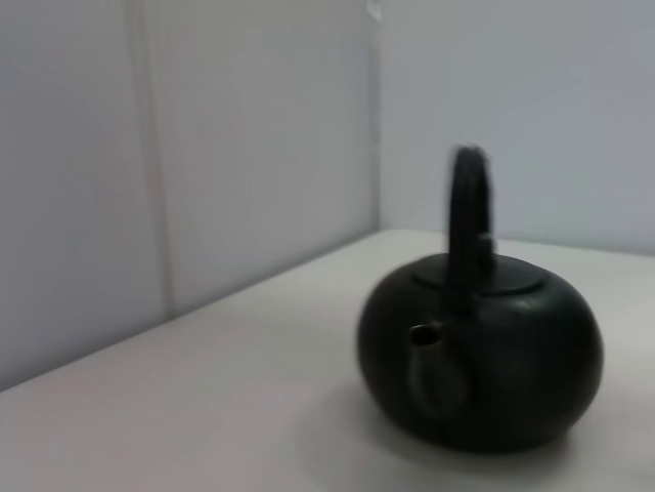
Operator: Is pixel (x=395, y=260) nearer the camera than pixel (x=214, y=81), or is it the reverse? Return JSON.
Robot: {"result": "pixel (x=214, y=81)"}
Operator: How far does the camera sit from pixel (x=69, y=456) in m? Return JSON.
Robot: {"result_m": 0.326}
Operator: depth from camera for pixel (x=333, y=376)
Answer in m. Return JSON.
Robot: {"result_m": 0.412}
